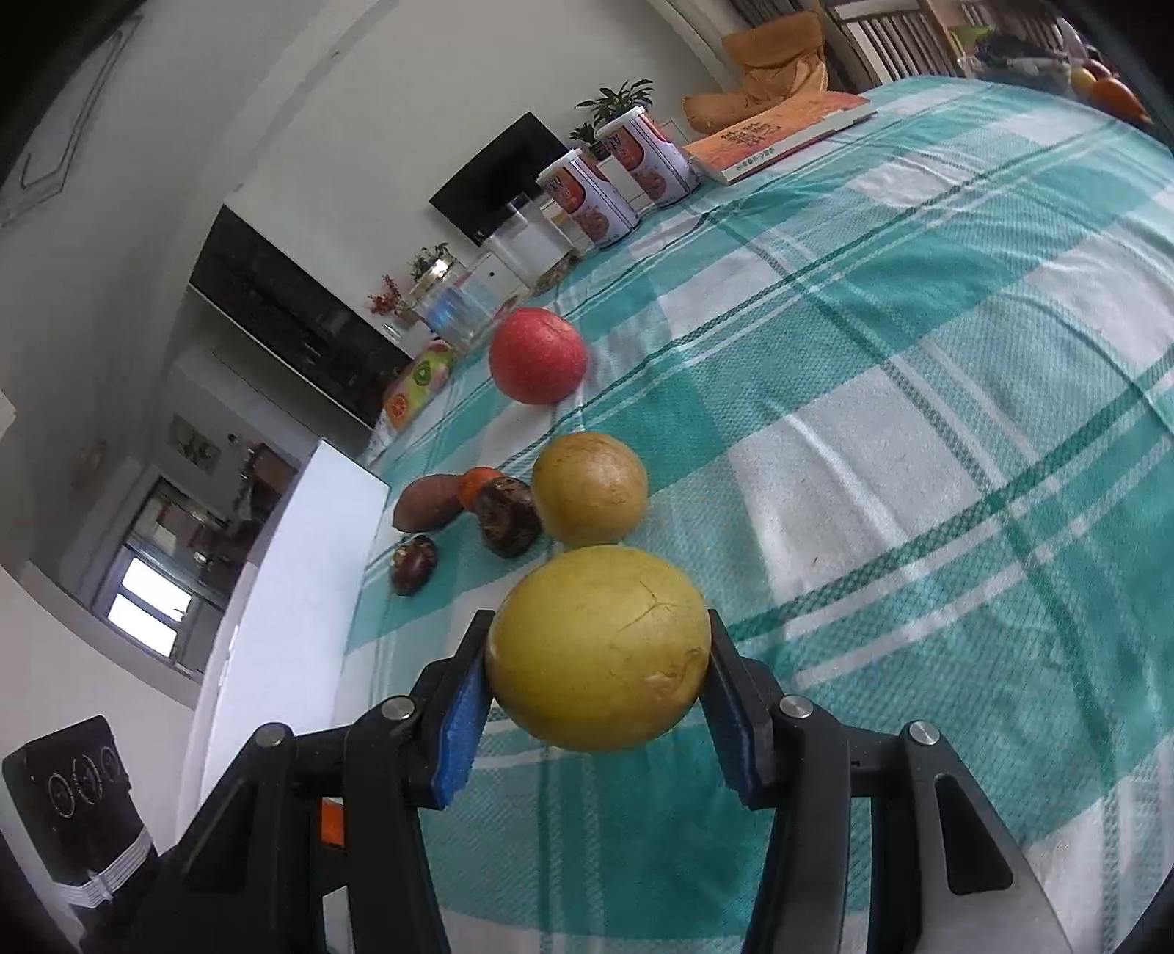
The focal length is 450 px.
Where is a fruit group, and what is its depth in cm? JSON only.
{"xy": [596, 654], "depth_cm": 8.4}
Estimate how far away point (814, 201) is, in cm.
24.1
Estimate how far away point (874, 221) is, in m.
0.19
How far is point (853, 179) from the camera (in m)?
0.23
